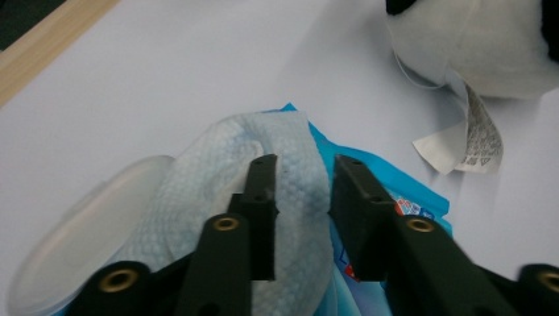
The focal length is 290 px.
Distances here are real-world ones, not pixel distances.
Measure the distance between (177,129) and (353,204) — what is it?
174mm

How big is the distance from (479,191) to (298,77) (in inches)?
6.14

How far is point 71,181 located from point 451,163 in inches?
10.64

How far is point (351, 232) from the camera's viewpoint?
0.276ft

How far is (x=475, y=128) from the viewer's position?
185 millimetres

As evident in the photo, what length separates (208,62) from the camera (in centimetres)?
25.1

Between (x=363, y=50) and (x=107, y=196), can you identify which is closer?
(x=107, y=196)

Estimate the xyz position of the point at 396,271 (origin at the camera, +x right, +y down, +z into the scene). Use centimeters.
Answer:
(2.8, 2.8, 6.9)

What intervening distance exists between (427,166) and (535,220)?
0.070 m

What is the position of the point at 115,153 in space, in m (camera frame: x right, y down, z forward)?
(-0.123, -0.004, 0.214)

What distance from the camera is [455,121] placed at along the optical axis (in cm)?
21.3

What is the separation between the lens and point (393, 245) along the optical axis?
70 millimetres

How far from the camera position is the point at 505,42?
16.3 cm

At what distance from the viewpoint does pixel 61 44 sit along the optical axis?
303 millimetres

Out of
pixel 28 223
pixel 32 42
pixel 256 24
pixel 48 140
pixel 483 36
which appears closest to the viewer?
pixel 483 36

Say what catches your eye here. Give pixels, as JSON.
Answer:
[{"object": "wipe", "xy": [290, 163]}]

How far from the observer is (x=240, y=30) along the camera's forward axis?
26.8 cm

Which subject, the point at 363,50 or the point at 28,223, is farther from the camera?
the point at 363,50
